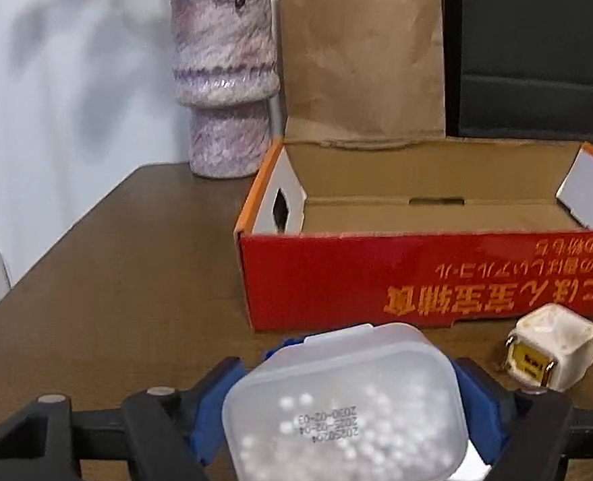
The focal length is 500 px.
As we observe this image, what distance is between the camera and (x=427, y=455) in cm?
11.0

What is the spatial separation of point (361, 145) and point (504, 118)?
7.93 inches

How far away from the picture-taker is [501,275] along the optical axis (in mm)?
296

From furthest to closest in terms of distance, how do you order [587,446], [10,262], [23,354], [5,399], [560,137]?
[10,262]
[560,137]
[23,354]
[5,399]
[587,446]

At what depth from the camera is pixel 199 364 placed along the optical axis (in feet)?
0.996

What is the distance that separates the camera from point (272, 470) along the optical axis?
0.113m

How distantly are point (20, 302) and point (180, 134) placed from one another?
412 mm

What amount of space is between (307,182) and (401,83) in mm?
194

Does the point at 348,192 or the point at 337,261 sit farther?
the point at 348,192

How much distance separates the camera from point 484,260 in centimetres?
29.2

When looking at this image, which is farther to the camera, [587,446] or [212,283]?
[212,283]

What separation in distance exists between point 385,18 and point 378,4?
21 millimetres

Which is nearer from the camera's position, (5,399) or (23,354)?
(5,399)

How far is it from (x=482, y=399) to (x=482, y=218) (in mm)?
397

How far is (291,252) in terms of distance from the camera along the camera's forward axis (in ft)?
0.982

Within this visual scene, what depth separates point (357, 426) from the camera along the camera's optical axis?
11.4 cm

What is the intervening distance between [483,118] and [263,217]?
1.147 feet

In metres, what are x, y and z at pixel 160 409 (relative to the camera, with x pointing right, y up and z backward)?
(-0.028, -0.034, -0.095)

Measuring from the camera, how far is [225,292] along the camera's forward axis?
38.3cm

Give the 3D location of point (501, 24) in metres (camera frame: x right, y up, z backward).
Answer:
(0.236, 0.257, -0.519)

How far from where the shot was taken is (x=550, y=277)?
29.5 cm

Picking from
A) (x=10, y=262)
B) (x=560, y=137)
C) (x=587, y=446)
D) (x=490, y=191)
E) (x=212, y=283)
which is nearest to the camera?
(x=587, y=446)

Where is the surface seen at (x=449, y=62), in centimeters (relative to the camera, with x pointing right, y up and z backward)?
(19.0, 22.8, -59.0)
